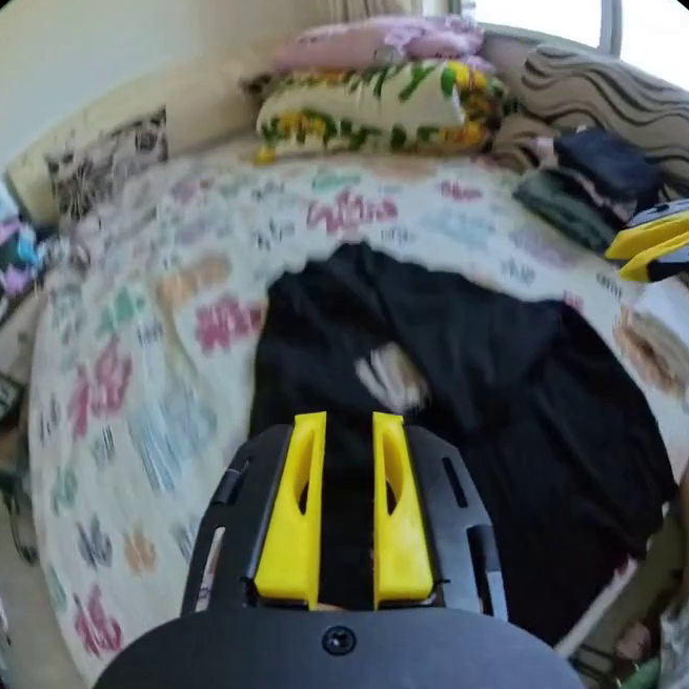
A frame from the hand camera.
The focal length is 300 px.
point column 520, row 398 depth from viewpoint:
40.1 centimetres.
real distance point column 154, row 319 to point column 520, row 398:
77.7 centimetres.
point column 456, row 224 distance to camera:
72.5 centimetres.
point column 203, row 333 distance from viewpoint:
57.3 centimetres.
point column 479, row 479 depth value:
34.5 centimetres.
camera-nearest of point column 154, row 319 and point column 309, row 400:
Point column 309, row 400.
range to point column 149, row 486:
38.9 centimetres.
